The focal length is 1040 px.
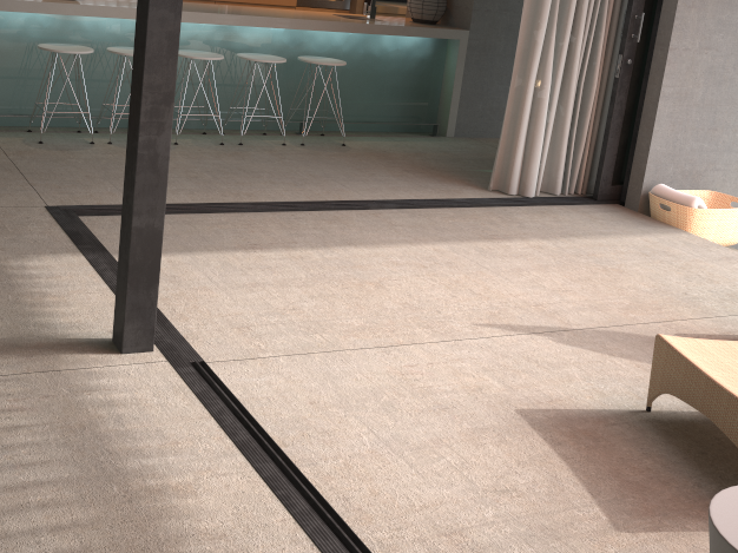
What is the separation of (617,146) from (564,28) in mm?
889

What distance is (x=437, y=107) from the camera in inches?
348

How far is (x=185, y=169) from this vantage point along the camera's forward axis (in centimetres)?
654

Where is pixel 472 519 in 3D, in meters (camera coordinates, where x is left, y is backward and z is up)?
(-0.29, -3.10, -0.69)

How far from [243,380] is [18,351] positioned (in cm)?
81

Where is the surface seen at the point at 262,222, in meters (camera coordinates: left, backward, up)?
(0.59, -5.69, 0.30)

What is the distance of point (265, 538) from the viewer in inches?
111

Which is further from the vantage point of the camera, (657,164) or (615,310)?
(657,164)

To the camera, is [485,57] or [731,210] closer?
[731,210]

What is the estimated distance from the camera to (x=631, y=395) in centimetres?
412

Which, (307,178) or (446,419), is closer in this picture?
(446,419)

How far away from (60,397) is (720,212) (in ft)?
15.7

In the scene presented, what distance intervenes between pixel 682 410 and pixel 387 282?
59.4 inches

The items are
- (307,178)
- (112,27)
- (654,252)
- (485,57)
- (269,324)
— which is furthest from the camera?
(485,57)

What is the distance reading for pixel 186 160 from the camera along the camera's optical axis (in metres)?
6.76

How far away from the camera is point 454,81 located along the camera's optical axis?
28.3 ft

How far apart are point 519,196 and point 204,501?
14.7 feet

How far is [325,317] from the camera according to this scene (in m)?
4.45

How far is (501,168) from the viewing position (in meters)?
7.01

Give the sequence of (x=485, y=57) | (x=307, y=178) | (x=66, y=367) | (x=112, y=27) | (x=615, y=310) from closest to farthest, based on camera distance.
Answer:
(x=66, y=367) < (x=615, y=310) < (x=307, y=178) < (x=112, y=27) < (x=485, y=57)

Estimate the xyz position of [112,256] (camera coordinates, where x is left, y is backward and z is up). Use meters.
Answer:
(1.18, -4.75, 0.09)

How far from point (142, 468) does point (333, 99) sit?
5.63 metres

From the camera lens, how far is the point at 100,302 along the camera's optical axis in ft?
13.8
